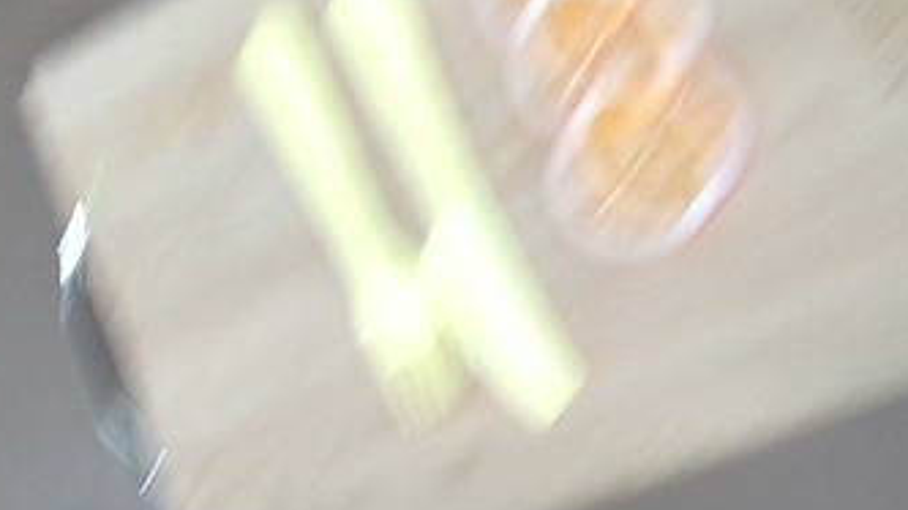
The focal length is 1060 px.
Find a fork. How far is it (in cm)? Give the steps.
Location: (284, 85)
Edges: (258, 17), (444, 418)
Span in pixels = √((444 - 258)² + (418 - 17)²) = 442 px
Physical span ≈ 17.3 cm
Depth = focal length × physical span / span in pixels = 1060 × 17.3 / 442 = 41.5 cm
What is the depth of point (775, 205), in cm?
34.4
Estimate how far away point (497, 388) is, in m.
0.384
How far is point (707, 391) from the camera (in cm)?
35.3
